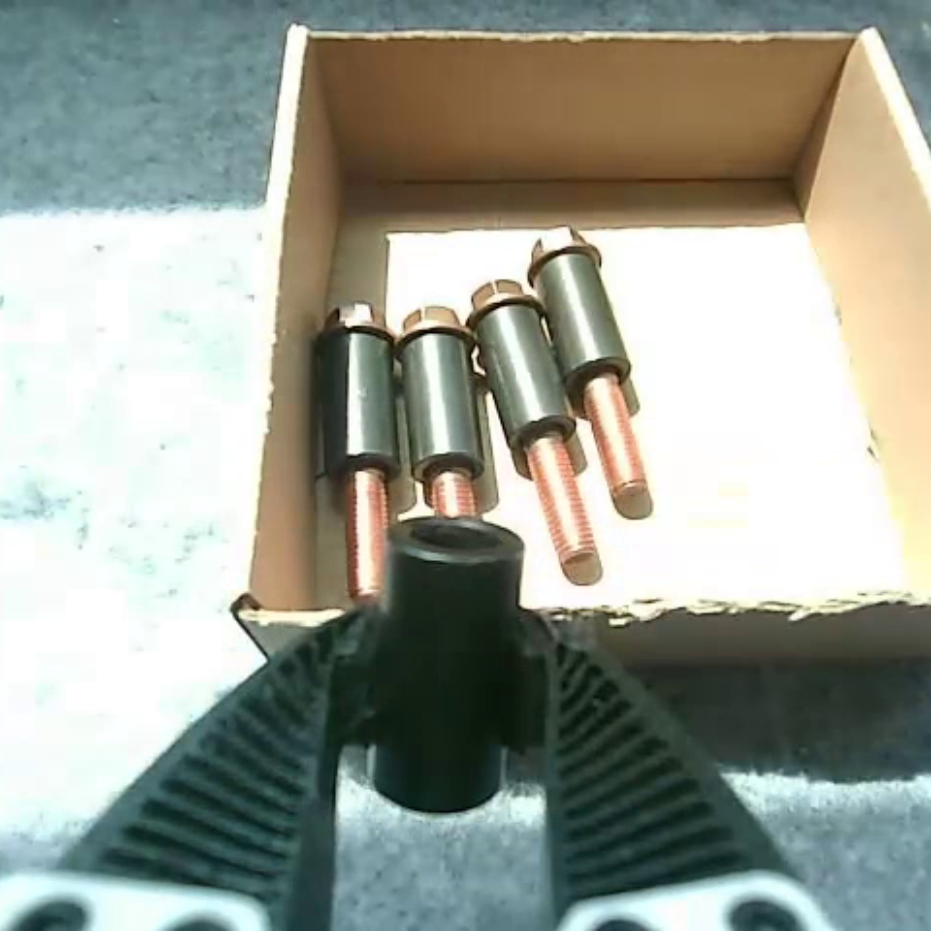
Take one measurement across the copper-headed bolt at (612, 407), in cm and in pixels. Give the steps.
Real span: about 7.9 cm
Opposite edges: (552, 229), (647, 510)
Apparent span = sqrt((647 - 552)^2 + (510 - 229)^2) = 297 px
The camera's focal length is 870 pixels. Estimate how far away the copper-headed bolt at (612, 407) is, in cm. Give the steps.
Depth = focal length * real span / apparent span = 870 * 7.9 / 297 = 23.1 cm
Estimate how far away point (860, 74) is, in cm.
22.8
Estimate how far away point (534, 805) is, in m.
0.179
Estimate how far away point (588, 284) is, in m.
0.226
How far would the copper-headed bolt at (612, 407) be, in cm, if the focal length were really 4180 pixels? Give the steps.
Depth = focal length * real span / apparent span = 4180 * 7.9 / 297 = 111.2 cm
